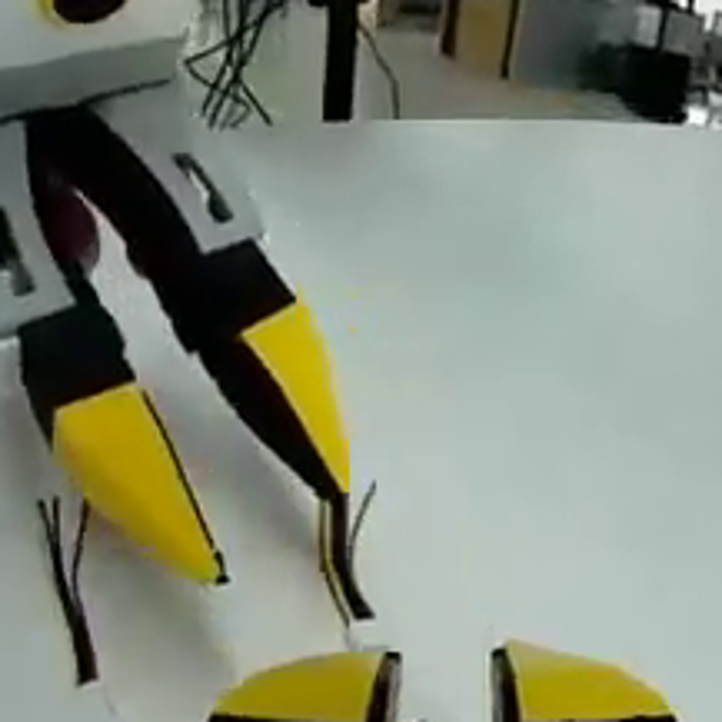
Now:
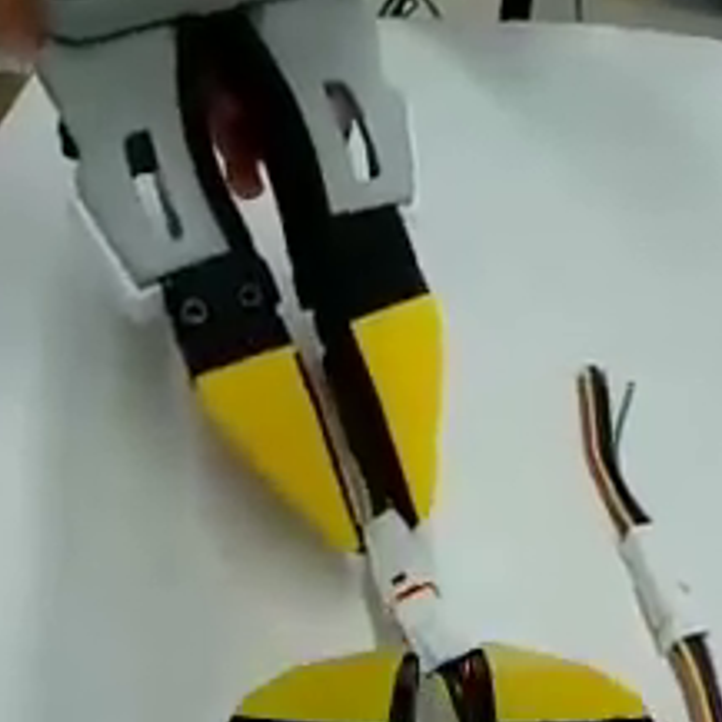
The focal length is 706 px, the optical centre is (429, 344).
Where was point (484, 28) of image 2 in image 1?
[309, 129]
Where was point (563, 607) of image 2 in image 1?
hidden
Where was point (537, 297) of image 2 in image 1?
hidden
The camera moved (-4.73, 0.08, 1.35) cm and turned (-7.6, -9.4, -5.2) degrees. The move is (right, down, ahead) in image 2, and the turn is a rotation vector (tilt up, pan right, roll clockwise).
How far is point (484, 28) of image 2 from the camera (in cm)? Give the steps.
Match in image 1: (309, 129)
Lens distortion: too large to triangulate
Estimated depth: about 55.0 cm
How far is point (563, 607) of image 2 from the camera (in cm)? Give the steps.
Match in image 1: hidden, so can't triangulate
Estimated depth: about 16.0 cm
